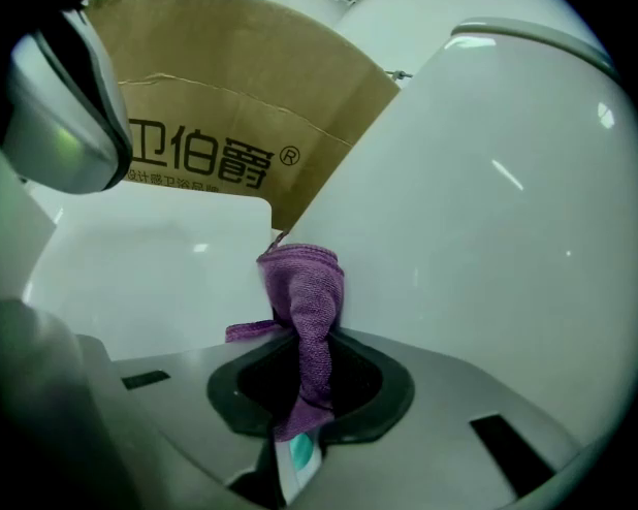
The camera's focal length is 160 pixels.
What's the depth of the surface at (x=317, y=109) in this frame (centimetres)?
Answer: Approximately 17.2 centimetres
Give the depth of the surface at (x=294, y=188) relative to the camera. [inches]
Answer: Approximately 11.2 inches
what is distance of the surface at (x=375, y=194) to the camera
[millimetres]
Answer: Approximately 103 millimetres
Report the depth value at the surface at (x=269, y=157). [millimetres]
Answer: Approximately 222 millimetres
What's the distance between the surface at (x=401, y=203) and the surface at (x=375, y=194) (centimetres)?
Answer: Approximately 2.4 centimetres
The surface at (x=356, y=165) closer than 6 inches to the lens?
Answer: Yes
